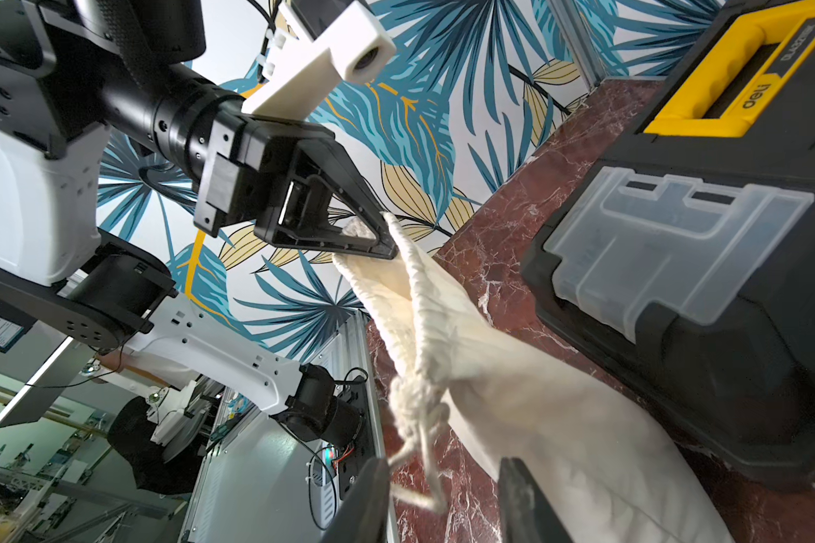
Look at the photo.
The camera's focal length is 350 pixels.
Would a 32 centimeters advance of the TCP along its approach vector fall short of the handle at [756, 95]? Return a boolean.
false

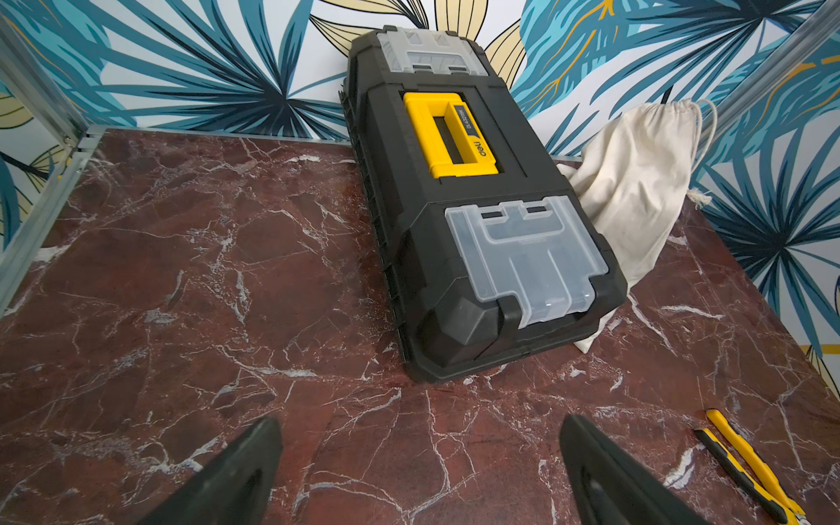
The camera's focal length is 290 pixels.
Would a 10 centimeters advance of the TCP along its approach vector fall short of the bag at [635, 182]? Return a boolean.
true

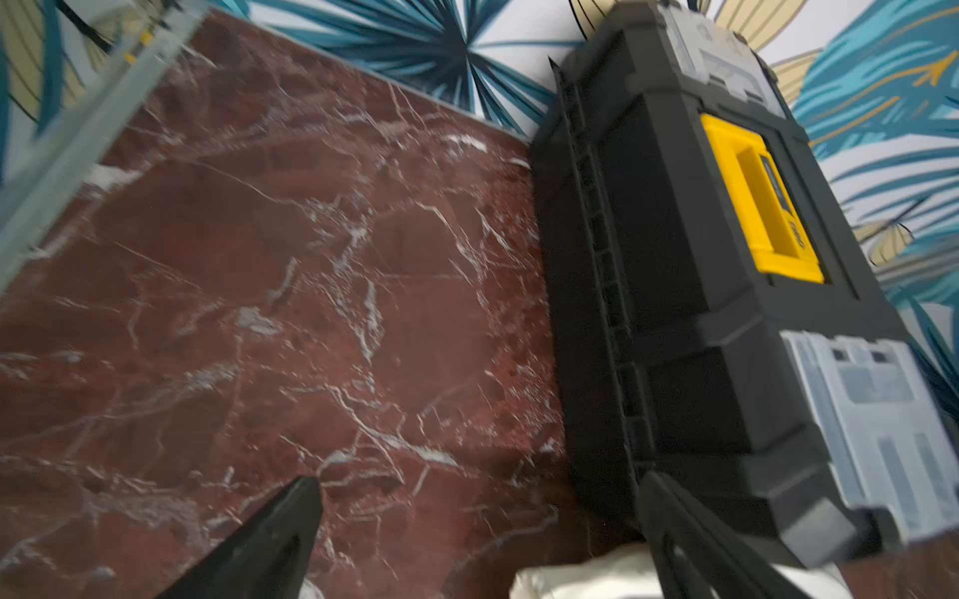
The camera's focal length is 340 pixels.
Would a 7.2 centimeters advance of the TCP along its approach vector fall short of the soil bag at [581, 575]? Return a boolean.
false

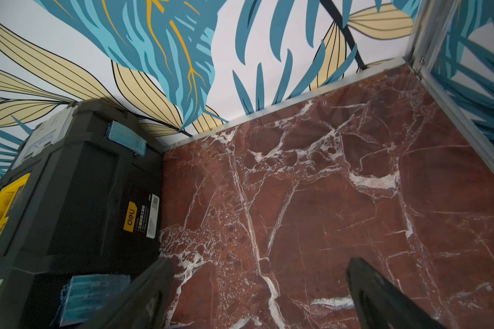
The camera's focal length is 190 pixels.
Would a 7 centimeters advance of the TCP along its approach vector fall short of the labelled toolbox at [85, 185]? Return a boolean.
true

